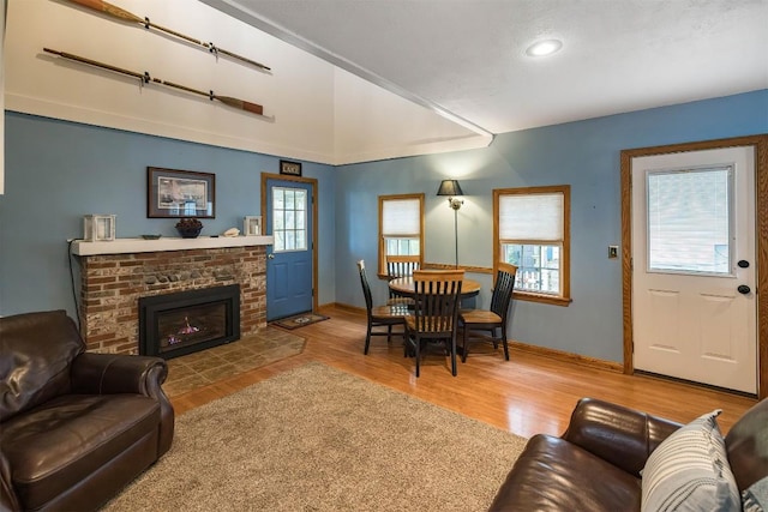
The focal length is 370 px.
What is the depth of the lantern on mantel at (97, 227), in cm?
344.1
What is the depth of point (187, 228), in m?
4.07
